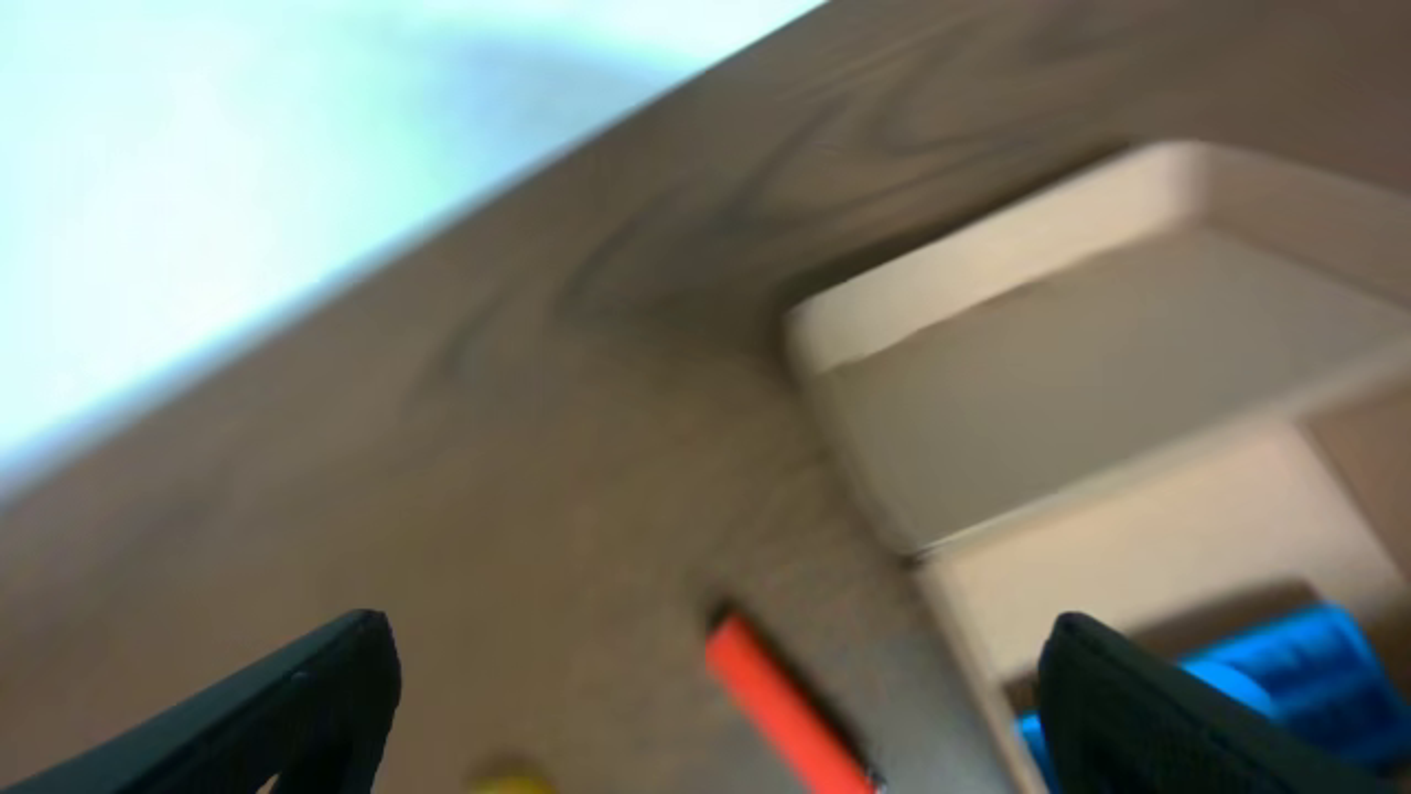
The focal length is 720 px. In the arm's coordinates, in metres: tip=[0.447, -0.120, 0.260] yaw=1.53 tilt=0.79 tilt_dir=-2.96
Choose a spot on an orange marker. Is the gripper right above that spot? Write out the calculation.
Orange marker: pixel (766, 695)
Where the gripper would land: (826, 632)
Offset right in the picture ≈ -0.026 m
Offset up in the picture ≈ -0.026 m
Picture right, in the arm's axes = (cos(yaw), sin(yaw)) = (cos(1.53), sin(1.53)) = (0.041, 0.999)
Picture up, in the arm's axes = (-sin(yaw), cos(yaw)) = (-0.999, 0.041)
Move = offset right × picture right + offset up × picture up = -0.026 × (0.041, 0.999) + (-0.026) × (-0.999, 0.041) = (0.025, -0.027) m
New position = tip + move = (0.447, -0.120) + (0.025, -0.027) = (0.472, -0.147) m
Length of the move = √(0.025² + (-0.027)²) = 0.037 m
Lined up (within 0.02 m)? 0.037 ≥ 0.02, so no
